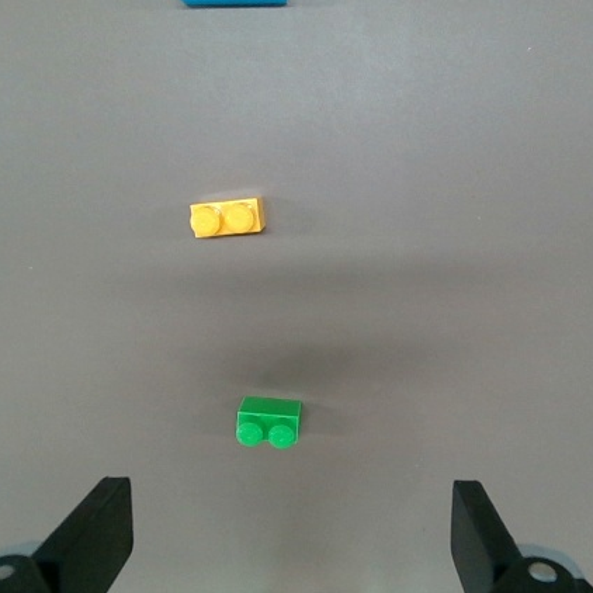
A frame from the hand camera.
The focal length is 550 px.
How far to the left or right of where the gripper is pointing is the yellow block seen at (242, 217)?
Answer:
71 millimetres to the left
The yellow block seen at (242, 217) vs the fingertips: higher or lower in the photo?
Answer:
Higher
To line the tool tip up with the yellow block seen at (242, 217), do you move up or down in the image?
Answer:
Up
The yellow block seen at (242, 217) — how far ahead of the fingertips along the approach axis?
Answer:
354 millimetres
